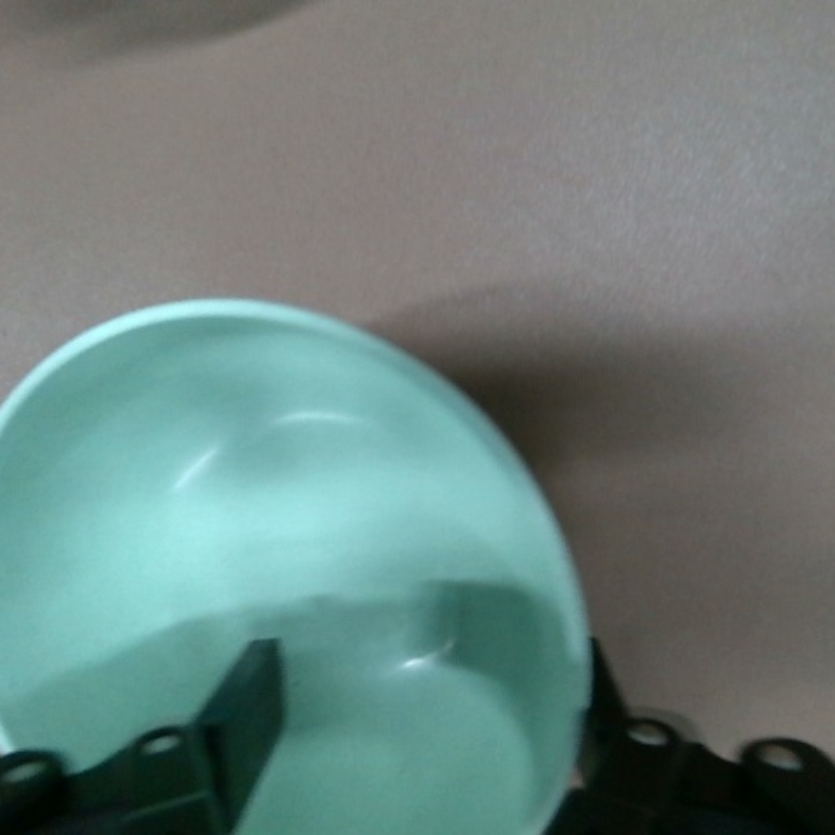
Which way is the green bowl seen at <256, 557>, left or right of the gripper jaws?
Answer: left
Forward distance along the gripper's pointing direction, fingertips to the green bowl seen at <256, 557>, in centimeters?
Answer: 2.1 cm
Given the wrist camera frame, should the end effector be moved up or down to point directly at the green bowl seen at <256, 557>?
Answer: up
